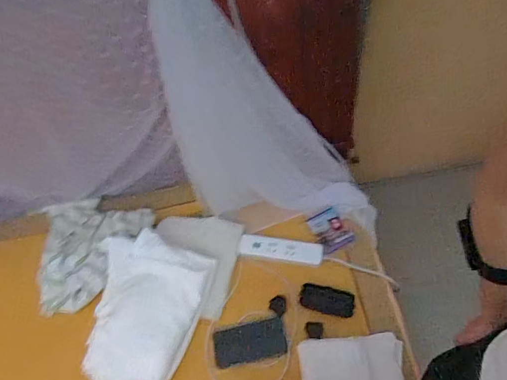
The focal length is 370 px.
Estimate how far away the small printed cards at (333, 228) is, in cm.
86.1
